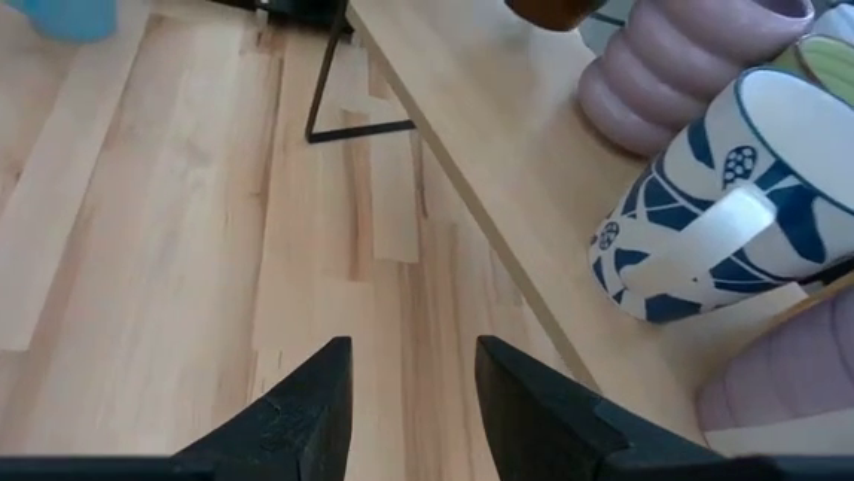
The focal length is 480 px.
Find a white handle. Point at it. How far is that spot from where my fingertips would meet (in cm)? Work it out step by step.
Where the fingertips would meet: at (422, 354), depth ≈ 10.9 cm
White handle: at (737, 218), depth ≈ 17.3 cm
Forward = object depth - fingertip depth = 17.3 - 10.9 = 6.4 cm
Right of the fingertips ≈ 12.0 cm
Down from the fingertips ≈ -3.8 cm
Total distance = sqrt(forward^2 + right^2 + down^2) = sqrt(6.4^2 + 12.0^2 + (-3.8)^2) = 14.1 cm
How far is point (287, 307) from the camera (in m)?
0.371
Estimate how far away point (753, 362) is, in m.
0.209
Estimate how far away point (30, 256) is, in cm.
33.5
